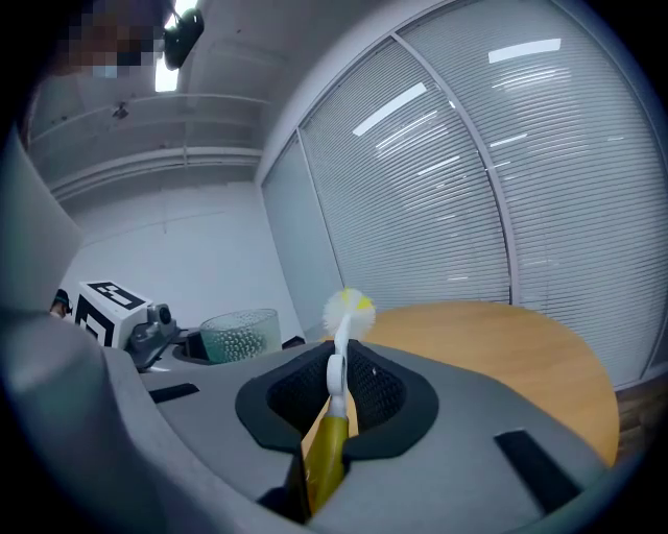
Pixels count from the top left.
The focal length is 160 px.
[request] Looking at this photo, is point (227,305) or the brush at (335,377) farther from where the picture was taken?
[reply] Point (227,305) is the more distant one.
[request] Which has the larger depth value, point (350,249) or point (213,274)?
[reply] Point (213,274) lies farther out.
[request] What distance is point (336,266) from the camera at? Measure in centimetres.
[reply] Roughly 126 centimetres from the viewpoint.
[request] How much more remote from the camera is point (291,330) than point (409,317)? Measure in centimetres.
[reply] The gap is 132 centimetres.
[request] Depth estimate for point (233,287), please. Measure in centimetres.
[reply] 170 centimetres.
